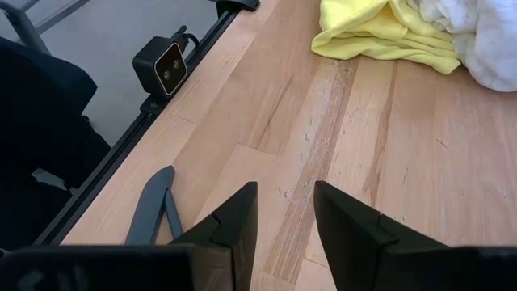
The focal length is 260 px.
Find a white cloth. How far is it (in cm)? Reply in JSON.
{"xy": [480, 20], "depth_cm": 27.5}
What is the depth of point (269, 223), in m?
0.223
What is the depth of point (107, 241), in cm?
21.2
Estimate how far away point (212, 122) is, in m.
0.278
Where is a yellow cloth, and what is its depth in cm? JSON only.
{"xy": [376, 28], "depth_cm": 31.4}
